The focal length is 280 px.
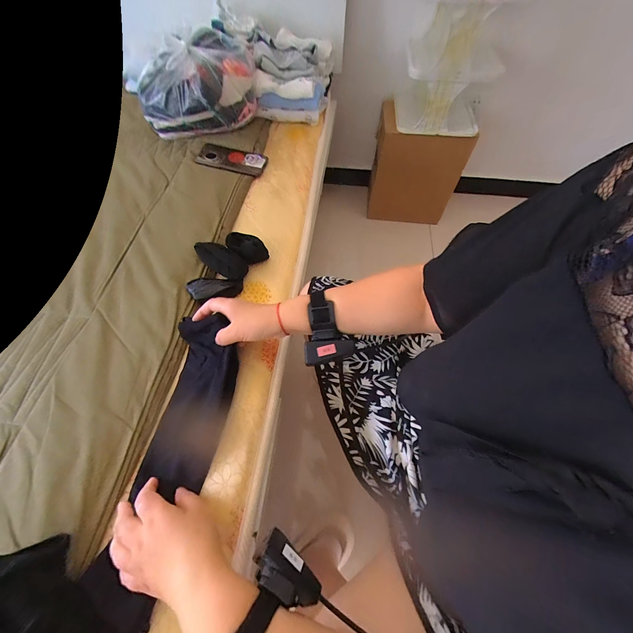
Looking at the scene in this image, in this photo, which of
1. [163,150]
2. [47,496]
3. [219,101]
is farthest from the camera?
[163,150]

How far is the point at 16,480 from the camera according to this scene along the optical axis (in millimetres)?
347

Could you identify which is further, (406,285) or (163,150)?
(163,150)

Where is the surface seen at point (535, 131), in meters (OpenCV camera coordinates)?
(0.789, -0.669, 1.010)

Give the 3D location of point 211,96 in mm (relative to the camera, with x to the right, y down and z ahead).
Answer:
(-231, -485, 617)

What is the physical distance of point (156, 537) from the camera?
285mm

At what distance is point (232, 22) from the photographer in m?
0.70

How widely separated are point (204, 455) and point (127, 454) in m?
0.10

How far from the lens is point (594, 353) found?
156 millimetres

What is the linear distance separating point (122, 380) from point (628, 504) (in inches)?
20.64

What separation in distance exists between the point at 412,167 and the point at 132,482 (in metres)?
1.26

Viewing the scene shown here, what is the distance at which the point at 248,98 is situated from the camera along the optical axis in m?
0.67

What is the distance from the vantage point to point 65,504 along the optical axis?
0.34 meters

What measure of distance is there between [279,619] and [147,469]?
23.5 cm

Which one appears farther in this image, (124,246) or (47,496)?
(124,246)

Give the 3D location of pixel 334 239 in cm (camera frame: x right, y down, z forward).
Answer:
(7.8, -32.8, 118.9)

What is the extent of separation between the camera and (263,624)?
0.24 metres

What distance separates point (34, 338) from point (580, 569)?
671mm

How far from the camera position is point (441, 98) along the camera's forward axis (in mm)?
819

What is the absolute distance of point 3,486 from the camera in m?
0.35

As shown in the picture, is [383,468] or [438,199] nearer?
[383,468]

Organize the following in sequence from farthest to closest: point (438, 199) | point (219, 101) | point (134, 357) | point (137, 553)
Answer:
point (438, 199) > point (219, 101) > point (134, 357) > point (137, 553)

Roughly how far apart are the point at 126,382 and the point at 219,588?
0.30 m
